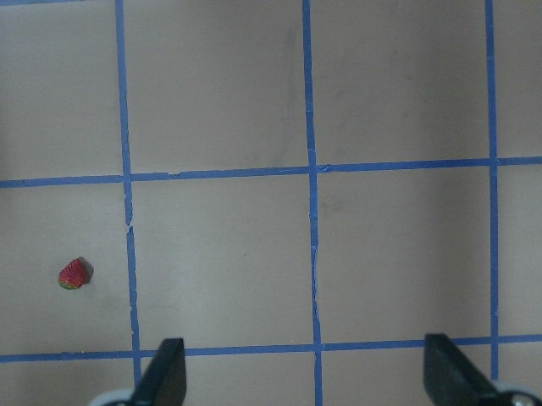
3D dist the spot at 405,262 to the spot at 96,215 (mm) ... 414
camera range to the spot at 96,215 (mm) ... 520
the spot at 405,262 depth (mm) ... 522
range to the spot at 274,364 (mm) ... 531
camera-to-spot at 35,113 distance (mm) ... 514
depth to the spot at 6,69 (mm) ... 511
